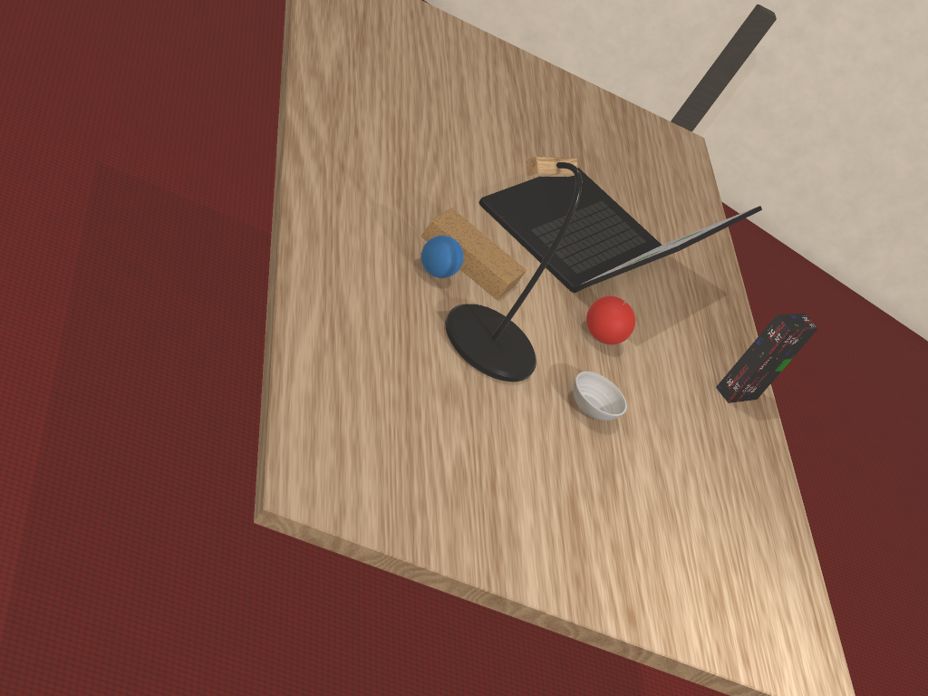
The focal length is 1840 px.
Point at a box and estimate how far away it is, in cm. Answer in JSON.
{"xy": [767, 357], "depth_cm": 301.6}
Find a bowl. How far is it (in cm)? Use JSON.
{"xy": [598, 397], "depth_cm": 286.3}
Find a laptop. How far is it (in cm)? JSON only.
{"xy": [590, 233], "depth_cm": 322.5}
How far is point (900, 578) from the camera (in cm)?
465.4
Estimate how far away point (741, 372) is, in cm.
305.2
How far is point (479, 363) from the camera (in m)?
2.746
